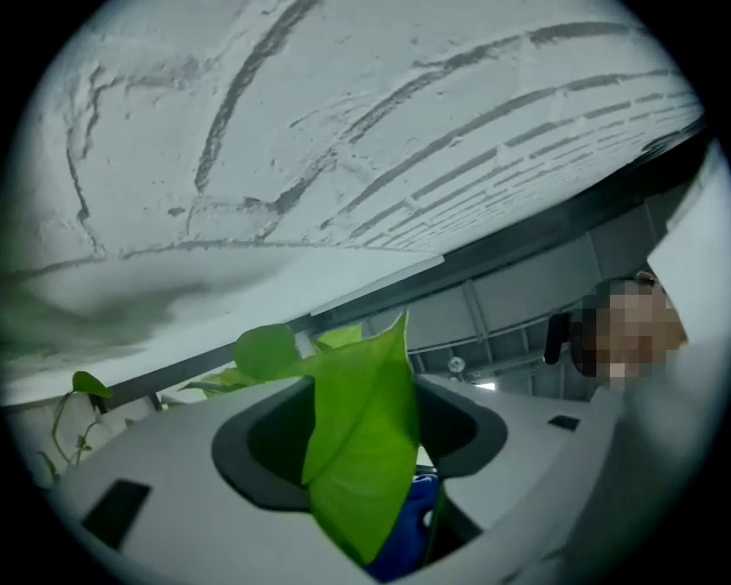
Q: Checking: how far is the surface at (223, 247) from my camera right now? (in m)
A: 0.131 m
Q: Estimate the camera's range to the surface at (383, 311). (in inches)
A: 88.2 in
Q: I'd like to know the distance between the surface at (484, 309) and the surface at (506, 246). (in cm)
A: 75.0 cm
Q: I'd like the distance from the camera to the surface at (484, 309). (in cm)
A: 150.6 cm
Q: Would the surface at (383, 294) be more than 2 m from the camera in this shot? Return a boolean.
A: true
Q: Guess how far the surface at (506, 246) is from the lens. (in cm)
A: 152.7 cm
